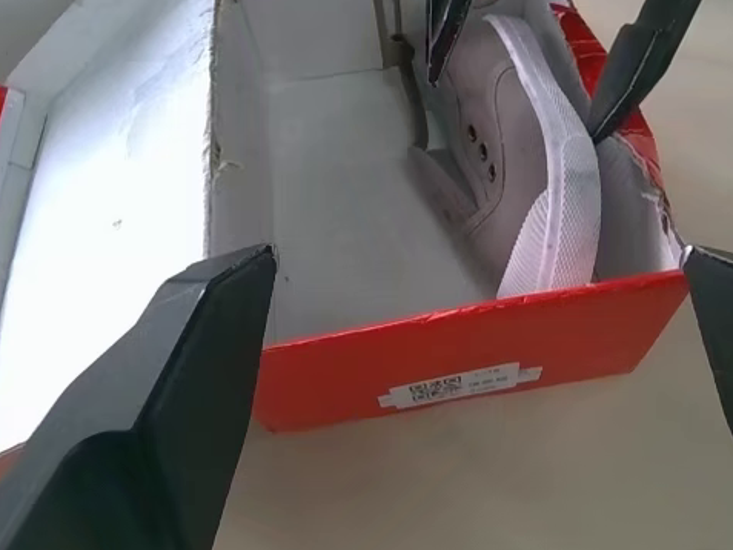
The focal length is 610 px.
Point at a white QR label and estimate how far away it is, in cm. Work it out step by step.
Location: (498, 377)
Edges: (378, 401), (540, 369)
Span in the image = sqrt((540 - 378)**2 + (401 - 369)**2) = 165 px
True span ~ 5.7 cm
Distance = focal length * true span / span in the image = 610 * 5.7 / 165 = 21.1 cm
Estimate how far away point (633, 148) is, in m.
0.20
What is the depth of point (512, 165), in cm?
22.8
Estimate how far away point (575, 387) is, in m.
0.23
